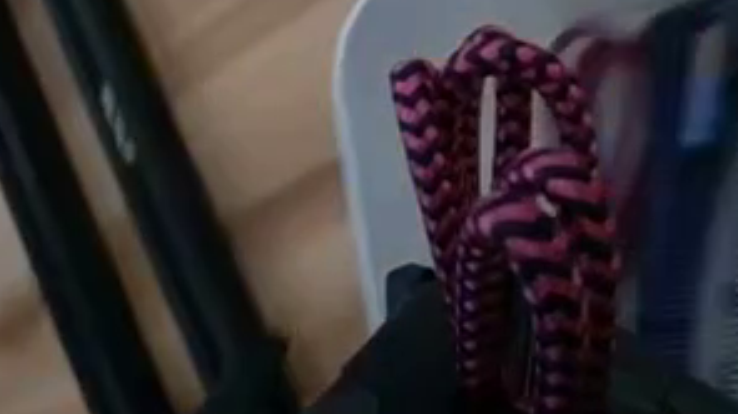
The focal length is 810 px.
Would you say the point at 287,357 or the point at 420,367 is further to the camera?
the point at 287,357

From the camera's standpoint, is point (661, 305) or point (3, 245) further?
point (3, 245)

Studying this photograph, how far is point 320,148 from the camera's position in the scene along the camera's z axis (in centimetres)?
27.0

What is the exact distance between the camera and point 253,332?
283 millimetres

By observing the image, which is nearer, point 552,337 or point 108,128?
point 552,337

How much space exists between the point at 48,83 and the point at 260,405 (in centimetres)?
14.9

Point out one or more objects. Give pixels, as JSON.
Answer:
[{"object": "folded strands", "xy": [497, 372]}]

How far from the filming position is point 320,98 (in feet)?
0.878

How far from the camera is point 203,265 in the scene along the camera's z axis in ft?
0.932

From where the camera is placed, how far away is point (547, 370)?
6.7 cm

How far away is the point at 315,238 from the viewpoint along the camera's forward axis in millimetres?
274

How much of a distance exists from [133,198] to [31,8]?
89 millimetres

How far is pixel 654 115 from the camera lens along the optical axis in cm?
19.9

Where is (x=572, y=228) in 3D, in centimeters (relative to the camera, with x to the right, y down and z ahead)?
(1.6, 0.2, 6.3)

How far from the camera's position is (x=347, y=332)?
0.272 m

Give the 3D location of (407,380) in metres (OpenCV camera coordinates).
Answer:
(0.004, 0.016, 0.073)

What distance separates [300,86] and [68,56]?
9.1 cm

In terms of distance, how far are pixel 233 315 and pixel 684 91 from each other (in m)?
0.165
